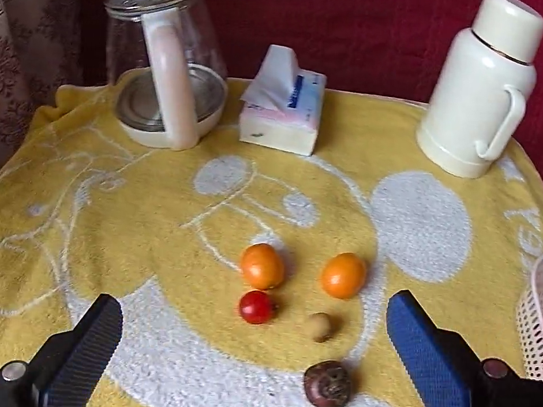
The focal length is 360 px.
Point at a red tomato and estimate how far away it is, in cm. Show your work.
Position in the image: (258, 307)
Opposite edges: (244, 320), (269, 295)
Apparent size = √((269 - 244)² + (320 - 295)²) = 35 px
True size ≈ 2.9 cm
Distance = focal length · true size / apparent size = 360 · 2.9 / 35 = 29.8 cm
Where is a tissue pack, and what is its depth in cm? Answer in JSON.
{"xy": [287, 111], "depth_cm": 40.8}
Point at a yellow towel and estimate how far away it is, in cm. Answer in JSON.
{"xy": [142, 221], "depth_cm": 35.3}
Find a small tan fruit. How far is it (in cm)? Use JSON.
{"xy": [321, 326], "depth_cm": 27.3}
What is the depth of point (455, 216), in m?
0.376
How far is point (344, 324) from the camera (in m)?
0.297
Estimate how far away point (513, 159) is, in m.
0.456
